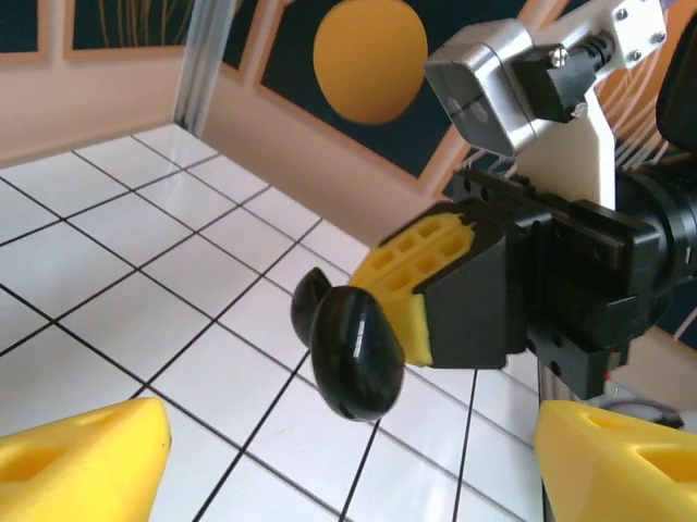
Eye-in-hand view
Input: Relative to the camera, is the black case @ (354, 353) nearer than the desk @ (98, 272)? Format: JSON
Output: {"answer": true}
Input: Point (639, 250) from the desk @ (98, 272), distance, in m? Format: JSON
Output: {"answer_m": 0.454}
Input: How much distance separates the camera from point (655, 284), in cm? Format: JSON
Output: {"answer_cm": 17.8}
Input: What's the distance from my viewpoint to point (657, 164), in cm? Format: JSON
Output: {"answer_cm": 19.4}
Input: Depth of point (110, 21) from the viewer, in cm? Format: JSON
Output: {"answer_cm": 53.5}
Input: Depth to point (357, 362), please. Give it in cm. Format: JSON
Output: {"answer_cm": 13.1}
